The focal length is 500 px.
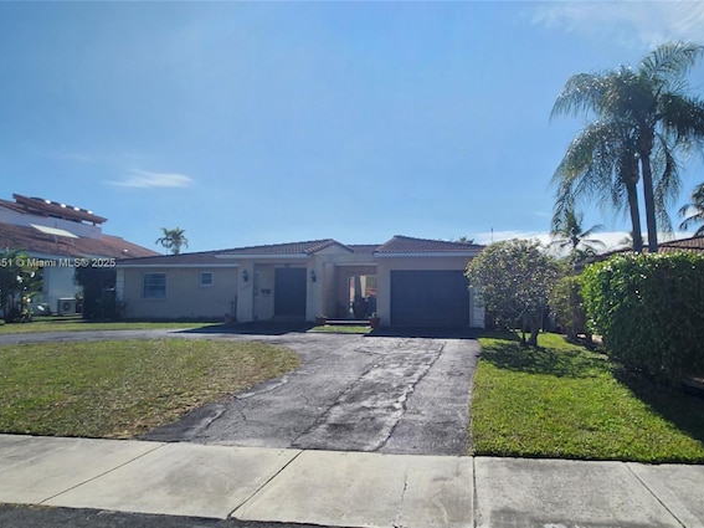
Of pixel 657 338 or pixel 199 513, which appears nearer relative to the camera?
pixel 199 513

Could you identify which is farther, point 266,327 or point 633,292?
point 266,327

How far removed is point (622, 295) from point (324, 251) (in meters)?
14.4

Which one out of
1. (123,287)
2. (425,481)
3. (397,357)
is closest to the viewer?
(425,481)

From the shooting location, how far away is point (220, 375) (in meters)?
9.38

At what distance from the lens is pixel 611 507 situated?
402 cm

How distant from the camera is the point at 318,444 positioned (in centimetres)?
570

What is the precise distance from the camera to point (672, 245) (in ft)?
55.2

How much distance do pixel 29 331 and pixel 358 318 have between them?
12.9 meters

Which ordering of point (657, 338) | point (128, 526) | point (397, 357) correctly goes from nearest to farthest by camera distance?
point (128, 526) → point (657, 338) → point (397, 357)

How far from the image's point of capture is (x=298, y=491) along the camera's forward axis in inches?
176

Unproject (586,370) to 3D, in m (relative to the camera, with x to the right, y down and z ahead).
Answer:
(4.59, 2.09, 9.68)

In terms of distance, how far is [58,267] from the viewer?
2813cm

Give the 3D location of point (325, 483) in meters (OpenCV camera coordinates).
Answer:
(-0.24, 2.05, 4.62)

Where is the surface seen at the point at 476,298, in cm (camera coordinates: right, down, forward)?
(370, 104, 1477)

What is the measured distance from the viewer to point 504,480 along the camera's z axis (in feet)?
15.0

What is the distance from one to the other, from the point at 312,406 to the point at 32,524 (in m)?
3.78

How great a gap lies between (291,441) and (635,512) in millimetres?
3518

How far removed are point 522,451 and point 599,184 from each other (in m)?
10.9

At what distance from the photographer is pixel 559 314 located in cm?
1350

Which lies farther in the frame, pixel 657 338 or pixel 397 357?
pixel 397 357

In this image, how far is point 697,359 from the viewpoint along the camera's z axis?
7180mm

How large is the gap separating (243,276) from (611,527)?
19457 millimetres
